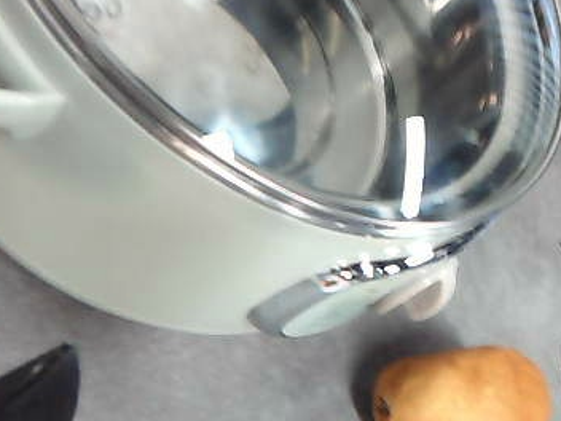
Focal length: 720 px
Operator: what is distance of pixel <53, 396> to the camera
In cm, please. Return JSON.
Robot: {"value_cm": 12.0}
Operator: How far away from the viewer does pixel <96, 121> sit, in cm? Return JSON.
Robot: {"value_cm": 19.6}
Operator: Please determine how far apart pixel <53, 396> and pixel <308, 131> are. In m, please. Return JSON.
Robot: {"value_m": 0.281}
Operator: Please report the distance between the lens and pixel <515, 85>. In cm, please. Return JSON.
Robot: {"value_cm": 29.7}
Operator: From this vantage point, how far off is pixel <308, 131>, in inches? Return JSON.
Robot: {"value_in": 15.2}
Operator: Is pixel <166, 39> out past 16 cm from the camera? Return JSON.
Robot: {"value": true}
